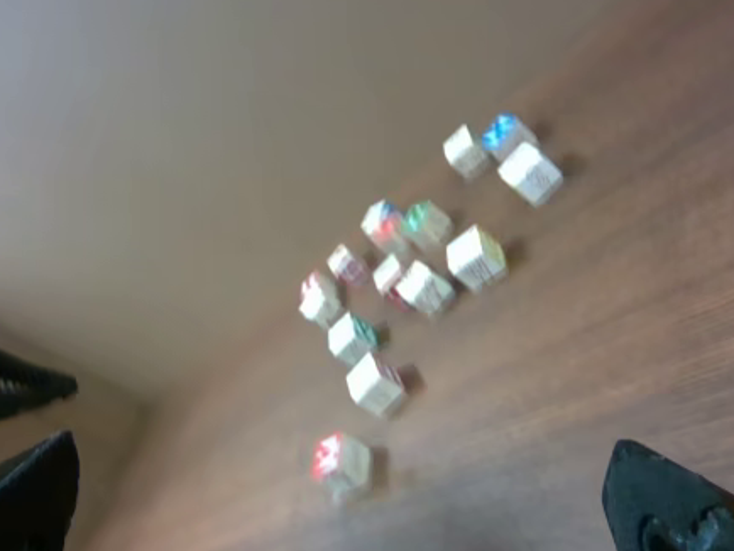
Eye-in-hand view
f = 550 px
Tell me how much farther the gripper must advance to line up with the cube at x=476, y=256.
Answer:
About 288 mm.
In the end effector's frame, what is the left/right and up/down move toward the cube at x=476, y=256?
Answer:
It's 94 mm to the right and 87 mm down.
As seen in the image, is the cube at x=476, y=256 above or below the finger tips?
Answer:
The cube at x=476, y=256 appears above the finger tips in the image.
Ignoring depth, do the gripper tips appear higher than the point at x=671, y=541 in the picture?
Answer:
Yes.
